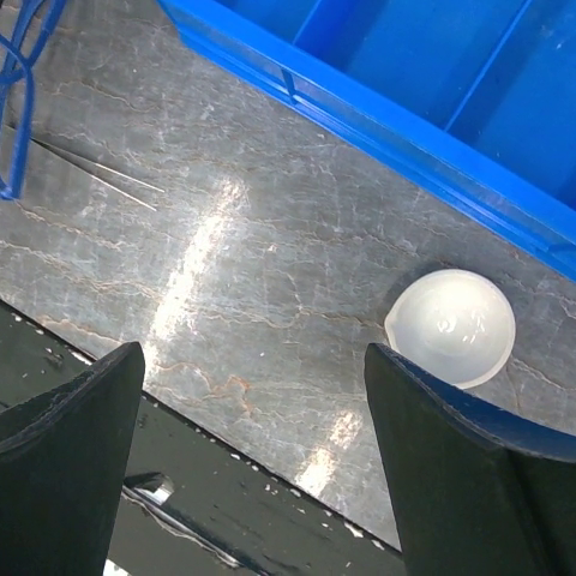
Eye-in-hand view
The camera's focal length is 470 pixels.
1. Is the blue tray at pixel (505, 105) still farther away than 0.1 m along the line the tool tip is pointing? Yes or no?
Yes.
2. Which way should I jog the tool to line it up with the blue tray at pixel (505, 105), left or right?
Right.
